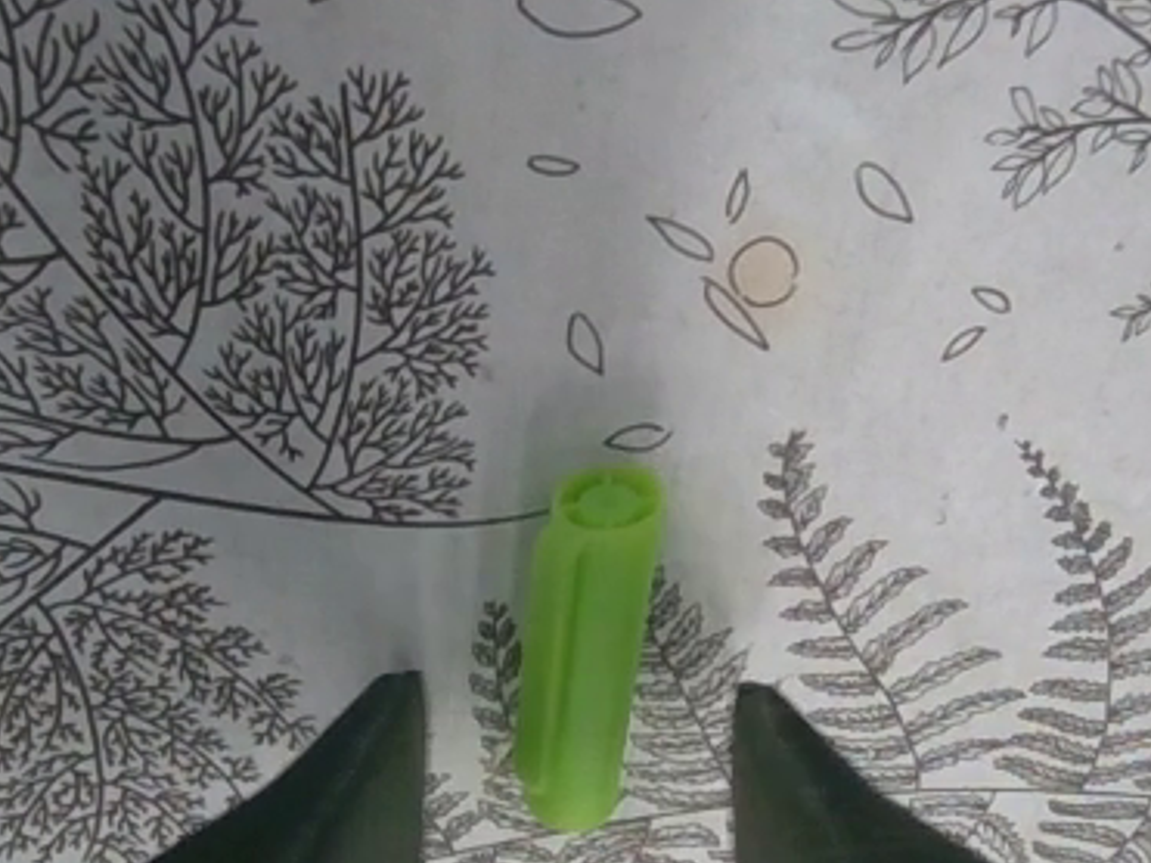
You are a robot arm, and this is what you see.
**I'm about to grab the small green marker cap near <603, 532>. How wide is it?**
1.2 cm.

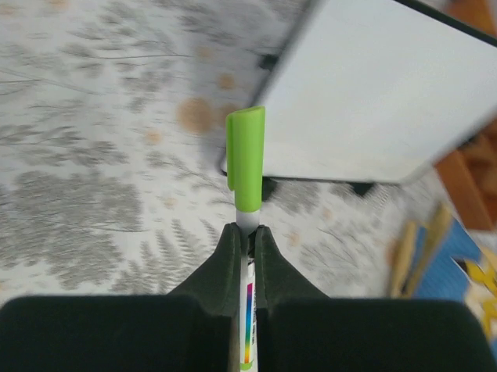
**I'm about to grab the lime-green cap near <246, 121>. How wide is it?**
1.3 cm.

